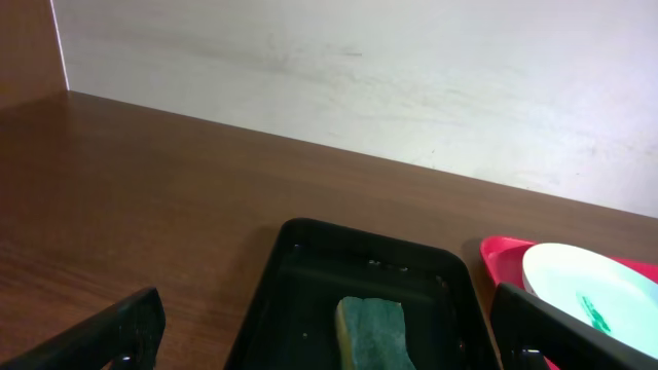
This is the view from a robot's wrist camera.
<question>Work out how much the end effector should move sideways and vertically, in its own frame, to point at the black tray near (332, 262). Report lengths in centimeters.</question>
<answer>Right: 0.3 cm, down: 15.7 cm</answer>
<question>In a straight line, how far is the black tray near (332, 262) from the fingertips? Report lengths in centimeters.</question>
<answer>26.4 cm</answer>
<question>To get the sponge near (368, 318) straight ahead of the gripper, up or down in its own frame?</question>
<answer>Down</answer>
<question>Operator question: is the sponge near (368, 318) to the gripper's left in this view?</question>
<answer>No</answer>
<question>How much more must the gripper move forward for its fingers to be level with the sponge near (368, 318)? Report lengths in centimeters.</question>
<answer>12.5 cm</answer>
